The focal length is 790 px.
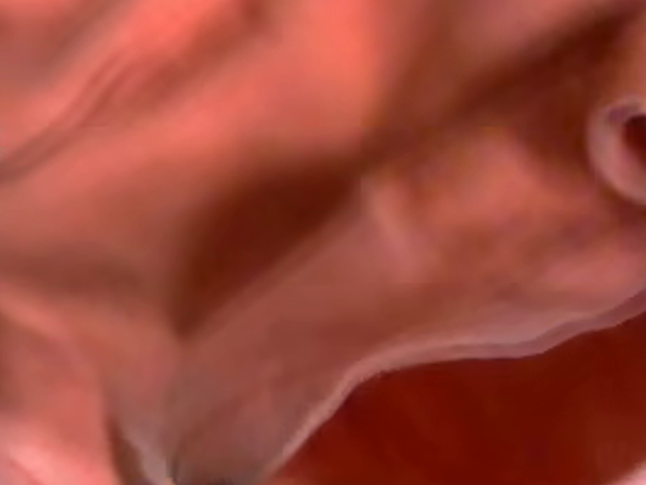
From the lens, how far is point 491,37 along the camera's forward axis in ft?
0.50

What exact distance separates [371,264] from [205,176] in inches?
1.56

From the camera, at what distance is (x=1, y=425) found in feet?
0.59

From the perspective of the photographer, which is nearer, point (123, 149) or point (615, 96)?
point (615, 96)

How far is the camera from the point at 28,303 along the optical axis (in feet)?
0.59

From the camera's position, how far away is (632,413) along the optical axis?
161mm

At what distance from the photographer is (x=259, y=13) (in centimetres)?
15.6

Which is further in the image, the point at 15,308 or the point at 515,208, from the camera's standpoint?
the point at 15,308

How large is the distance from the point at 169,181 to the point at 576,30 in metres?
0.08

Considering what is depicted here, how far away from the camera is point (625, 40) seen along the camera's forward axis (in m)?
0.15

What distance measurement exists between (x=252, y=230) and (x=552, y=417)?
71mm

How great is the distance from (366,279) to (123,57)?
0.07m

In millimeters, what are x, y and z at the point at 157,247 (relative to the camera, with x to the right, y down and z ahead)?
(-37, 1, 172)

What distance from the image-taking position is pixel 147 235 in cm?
17.2

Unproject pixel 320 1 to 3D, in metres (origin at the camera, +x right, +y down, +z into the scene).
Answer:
(-0.001, -0.046, 0.154)

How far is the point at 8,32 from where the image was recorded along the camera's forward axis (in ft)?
0.53

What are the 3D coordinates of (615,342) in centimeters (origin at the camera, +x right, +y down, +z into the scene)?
(5.6, 1.9, 16.3)

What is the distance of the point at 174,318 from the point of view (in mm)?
174

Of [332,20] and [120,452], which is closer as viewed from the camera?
[332,20]

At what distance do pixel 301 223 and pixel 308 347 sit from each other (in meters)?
0.03

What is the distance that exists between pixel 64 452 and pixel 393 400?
3.07 inches
